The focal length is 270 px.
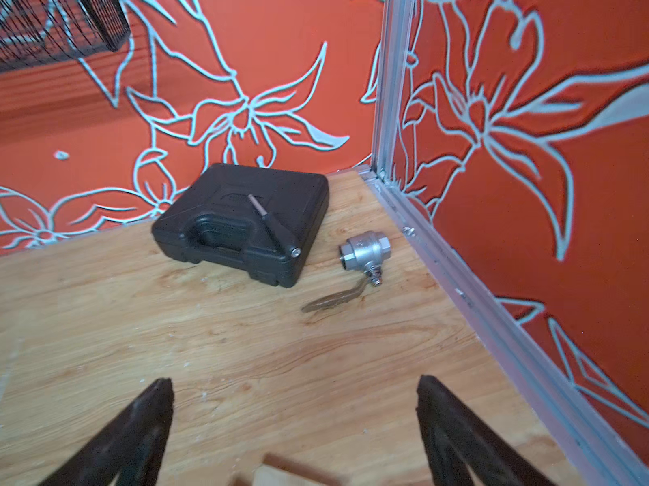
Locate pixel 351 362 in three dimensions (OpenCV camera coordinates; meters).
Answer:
(0.029, 0.124, 0.312)

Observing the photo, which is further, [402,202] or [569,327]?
[402,202]

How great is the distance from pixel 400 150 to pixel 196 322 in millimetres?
442

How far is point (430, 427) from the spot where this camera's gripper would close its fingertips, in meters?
0.043

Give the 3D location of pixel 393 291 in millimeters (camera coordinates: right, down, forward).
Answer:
(89, 59, 374)

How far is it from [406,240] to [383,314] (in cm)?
13.3

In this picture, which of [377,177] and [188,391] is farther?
[377,177]

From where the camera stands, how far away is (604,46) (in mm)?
224

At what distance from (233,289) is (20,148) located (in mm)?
442

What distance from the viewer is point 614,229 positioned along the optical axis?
0.250 m

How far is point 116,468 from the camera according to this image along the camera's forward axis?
0.063 metres

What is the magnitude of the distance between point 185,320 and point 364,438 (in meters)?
0.253

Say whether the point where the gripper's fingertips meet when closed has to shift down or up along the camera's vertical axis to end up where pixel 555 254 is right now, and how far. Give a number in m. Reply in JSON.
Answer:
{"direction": "up", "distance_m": 0.038}

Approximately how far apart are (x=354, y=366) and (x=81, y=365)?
0.336 meters

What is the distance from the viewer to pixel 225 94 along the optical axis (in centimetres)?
46.3

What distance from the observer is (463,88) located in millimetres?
355

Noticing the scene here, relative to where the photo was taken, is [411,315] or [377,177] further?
[377,177]

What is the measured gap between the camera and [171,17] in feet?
1.219

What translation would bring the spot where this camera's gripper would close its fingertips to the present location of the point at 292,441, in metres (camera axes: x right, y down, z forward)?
(-0.022, 0.128, 0.165)

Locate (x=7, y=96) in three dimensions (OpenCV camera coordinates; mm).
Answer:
(-486, -210, 362)

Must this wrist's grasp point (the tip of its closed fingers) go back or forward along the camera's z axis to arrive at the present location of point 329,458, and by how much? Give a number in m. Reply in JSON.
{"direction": "forward", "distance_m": 0.157}

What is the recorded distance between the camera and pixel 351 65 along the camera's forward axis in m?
0.502

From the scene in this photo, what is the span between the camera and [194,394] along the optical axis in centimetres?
28.9

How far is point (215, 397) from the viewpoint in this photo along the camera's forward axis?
0.944 ft

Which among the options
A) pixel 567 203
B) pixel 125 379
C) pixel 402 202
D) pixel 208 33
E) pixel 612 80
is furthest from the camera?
pixel 402 202

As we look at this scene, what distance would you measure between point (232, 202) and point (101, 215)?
33.5cm

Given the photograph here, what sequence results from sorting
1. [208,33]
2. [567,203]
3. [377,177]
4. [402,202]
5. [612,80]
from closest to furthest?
[612,80] → [567,203] → [208,33] → [402,202] → [377,177]
